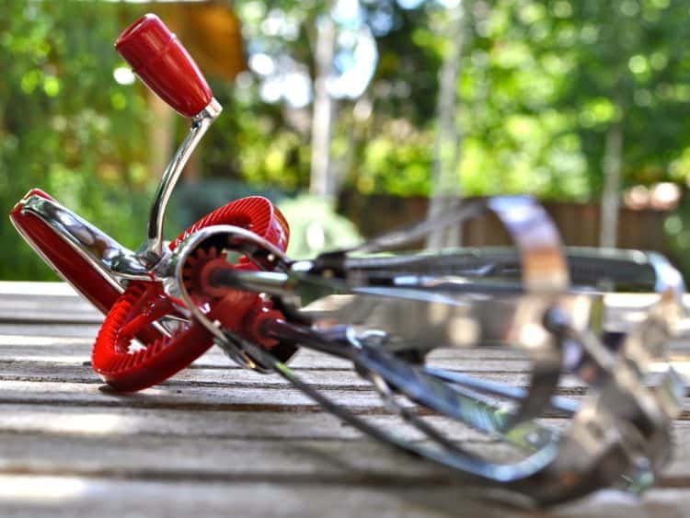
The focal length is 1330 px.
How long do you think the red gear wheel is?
85 mm
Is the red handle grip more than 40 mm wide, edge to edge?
no
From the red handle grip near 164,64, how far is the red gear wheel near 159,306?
88 mm
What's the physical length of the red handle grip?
40 mm
